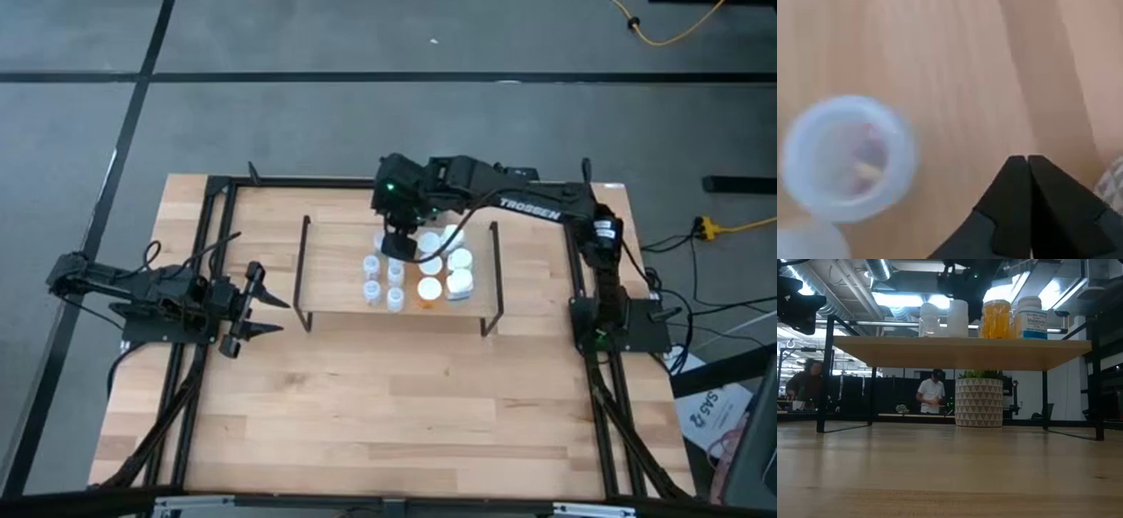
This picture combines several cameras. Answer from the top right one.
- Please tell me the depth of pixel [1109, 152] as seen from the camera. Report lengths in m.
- 0.312 m
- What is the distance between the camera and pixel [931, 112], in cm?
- 16.1 cm
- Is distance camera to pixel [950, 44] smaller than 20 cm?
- Yes
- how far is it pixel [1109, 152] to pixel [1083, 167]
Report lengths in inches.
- 1.0 in
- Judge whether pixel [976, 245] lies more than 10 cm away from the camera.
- No
